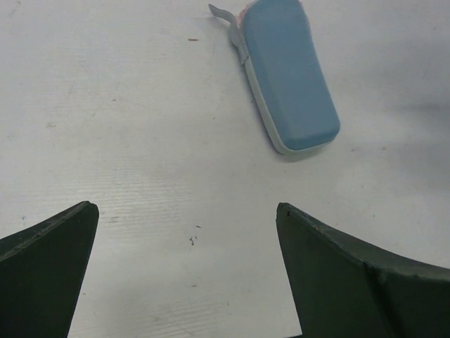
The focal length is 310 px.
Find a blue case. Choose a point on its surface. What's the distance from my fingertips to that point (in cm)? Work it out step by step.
Where the fingertips would meet: at (184, 207), depth ≈ 14.9 cm
Blue case: at (272, 40), depth ≈ 32.5 cm
Ahead = object depth − fingertip depth = 32.5 − 14.9 = 17.6 cm
Right of the fingertips ≈ 8.8 cm
Down from the fingertips ≈ -15.9 cm
Total distance = √(ahead² + right² + down²) = √(17.6² + 8.8² + (-15.9)²) = 25.3 cm
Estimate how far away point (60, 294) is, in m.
0.111
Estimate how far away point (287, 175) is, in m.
0.350
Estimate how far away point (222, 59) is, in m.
0.369
